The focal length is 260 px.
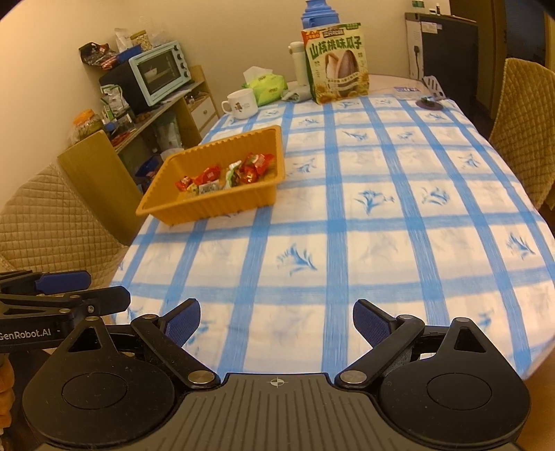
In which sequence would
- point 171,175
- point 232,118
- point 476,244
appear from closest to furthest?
point 476,244
point 171,175
point 232,118

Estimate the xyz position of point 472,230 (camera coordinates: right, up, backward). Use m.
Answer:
(0.297, 0.014, -0.312)

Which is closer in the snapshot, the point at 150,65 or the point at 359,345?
the point at 359,345

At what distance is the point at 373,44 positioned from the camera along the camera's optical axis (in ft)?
3.408

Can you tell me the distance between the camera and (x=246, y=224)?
0.427 m

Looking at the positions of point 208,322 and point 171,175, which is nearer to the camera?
point 208,322

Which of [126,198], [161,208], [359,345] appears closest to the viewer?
[359,345]

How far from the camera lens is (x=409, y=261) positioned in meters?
0.311

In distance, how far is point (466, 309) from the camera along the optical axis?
0.803ft

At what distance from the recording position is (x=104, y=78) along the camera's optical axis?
937 mm

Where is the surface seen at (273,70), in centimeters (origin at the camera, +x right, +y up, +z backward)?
(-2.1, 98.9, -128.8)

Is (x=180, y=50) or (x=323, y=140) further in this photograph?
(x=180, y=50)

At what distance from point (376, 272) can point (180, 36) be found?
167.3 centimetres

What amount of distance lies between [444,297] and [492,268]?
0.098m

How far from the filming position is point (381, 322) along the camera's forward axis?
98mm

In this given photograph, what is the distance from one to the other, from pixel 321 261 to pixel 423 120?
1.672 feet

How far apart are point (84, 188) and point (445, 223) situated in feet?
4.461

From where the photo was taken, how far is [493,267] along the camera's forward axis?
0.265 m

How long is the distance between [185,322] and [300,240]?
0.284m

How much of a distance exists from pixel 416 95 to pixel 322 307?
2.430 feet

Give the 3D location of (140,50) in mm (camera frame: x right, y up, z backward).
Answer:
(-694, 962, -917)

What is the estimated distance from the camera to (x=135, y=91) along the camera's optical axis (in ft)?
3.275

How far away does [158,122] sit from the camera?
128.9cm
